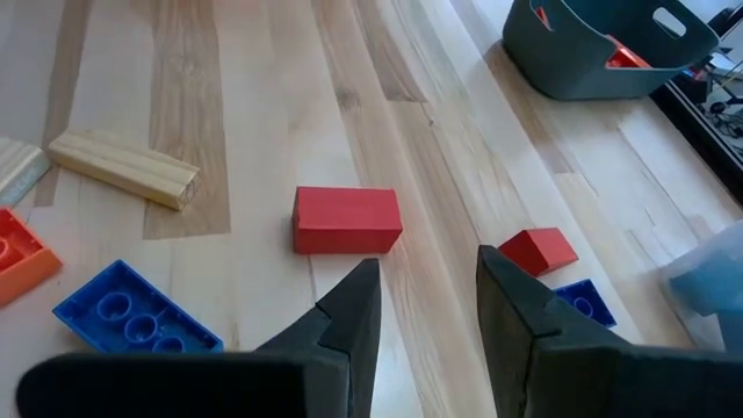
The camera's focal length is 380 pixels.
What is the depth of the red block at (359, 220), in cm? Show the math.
True size ~ 6.2 cm
Edges: (293, 220), (401, 220)
Size in pixels = 401 - 293 = 108 px
Depth = focal length * true size / size in pixels = 380 * 6.2 / 108 = 21.8 cm
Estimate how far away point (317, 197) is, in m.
0.21
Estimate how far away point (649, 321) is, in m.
0.27
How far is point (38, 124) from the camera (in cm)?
22.4
